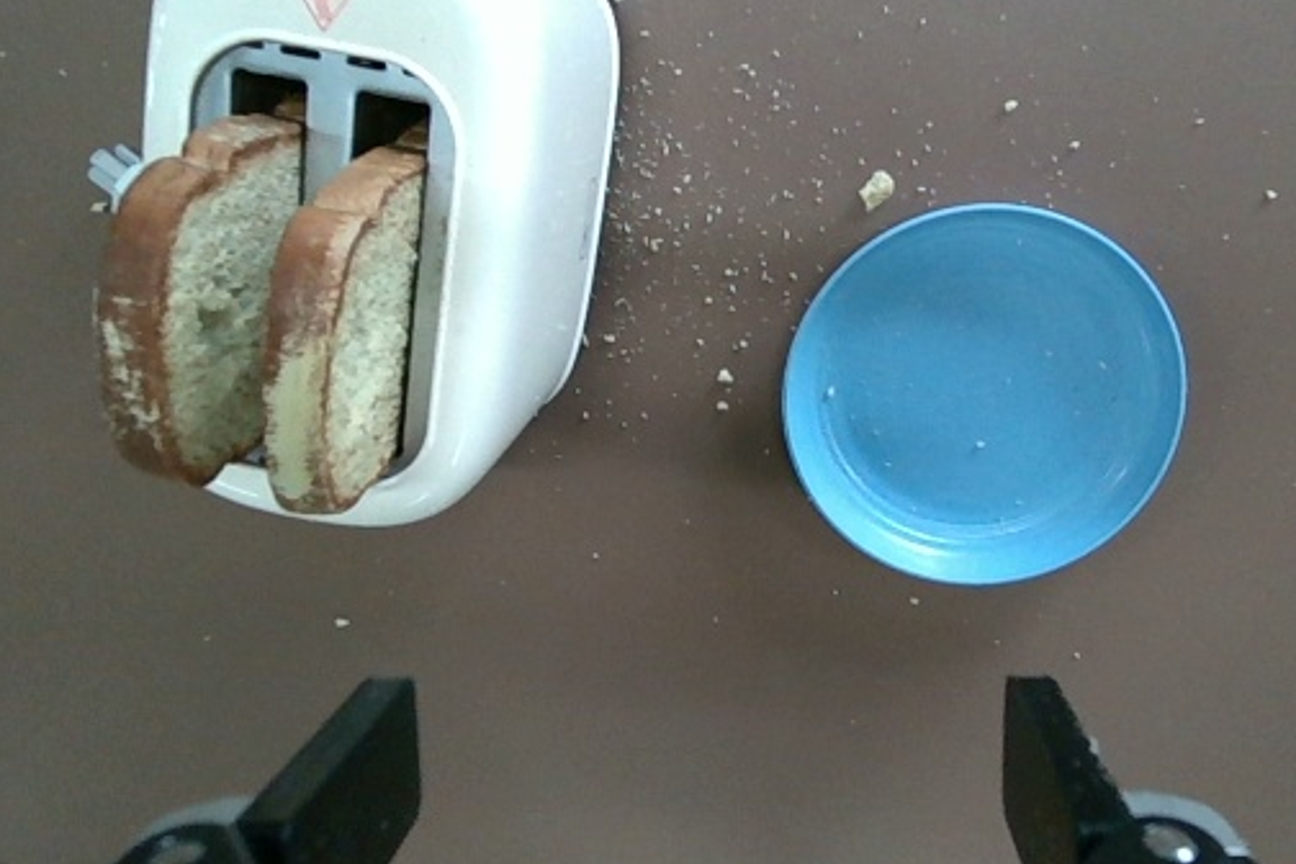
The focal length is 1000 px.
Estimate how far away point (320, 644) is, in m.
0.557
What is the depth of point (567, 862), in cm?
59.3
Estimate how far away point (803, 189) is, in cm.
48.7
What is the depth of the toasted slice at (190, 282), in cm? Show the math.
Actual span ≈ 10.6 cm
Edge pixels: (162, 474), (215, 123)
Span in pixels = sqrt((215 - 162)^2 + (474 - 123)^2) = 355 px
Distance = focal length * actual span / span in pixels = 1000 * 10.6 / 355 = 29.9 cm
